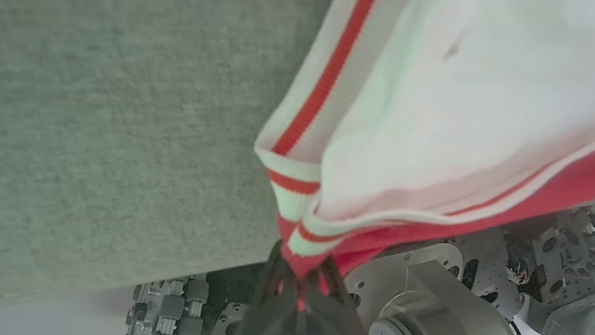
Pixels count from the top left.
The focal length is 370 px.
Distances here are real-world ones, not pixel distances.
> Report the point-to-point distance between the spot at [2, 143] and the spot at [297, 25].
The distance is about 7.0 cm.
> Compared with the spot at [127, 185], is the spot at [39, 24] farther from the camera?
no
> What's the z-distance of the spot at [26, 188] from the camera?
Around 8.7 cm.
